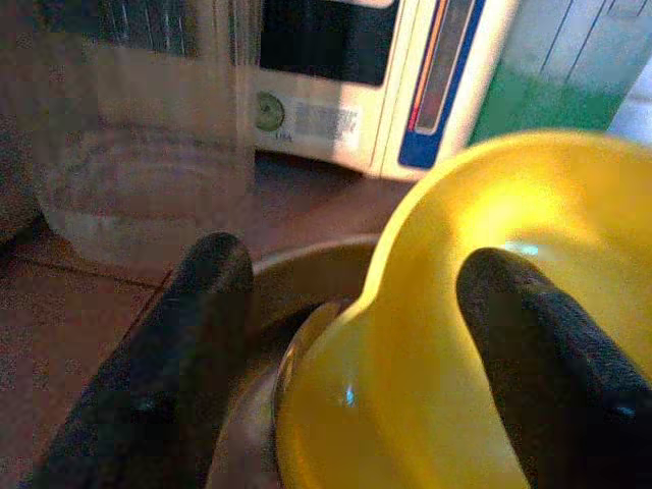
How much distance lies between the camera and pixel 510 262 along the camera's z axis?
0.298ft

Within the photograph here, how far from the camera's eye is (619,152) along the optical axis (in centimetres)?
11.7

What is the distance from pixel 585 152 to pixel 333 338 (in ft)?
0.301

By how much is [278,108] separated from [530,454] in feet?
0.585

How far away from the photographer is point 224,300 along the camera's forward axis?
0.263 ft

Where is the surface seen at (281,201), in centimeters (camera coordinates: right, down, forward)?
(-2.5, -2.2, 21.6)

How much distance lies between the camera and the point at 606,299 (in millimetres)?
136

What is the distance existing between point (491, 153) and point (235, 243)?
0.246 ft

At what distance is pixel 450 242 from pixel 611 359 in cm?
7.4

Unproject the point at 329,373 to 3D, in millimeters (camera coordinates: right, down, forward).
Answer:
(0, 32, 99)

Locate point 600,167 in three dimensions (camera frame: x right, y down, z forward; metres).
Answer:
(0.081, -0.023, 0.122)

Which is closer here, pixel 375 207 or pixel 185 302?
pixel 185 302

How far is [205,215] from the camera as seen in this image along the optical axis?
185 mm

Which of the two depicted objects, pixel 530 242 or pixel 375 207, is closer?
pixel 530 242

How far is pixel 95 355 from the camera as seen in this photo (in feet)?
0.471

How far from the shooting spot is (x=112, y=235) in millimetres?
173

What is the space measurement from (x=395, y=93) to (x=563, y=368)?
0.155 m

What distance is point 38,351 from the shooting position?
14.1 centimetres

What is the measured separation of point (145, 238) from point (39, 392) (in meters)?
0.069

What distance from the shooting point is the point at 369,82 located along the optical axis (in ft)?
0.620

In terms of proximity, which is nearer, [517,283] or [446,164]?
[517,283]

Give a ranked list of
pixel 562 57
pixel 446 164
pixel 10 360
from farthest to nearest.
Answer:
pixel 562 57
pixel 10 360
pixel 446 164

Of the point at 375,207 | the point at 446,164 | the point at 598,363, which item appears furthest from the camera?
the point at 375,207
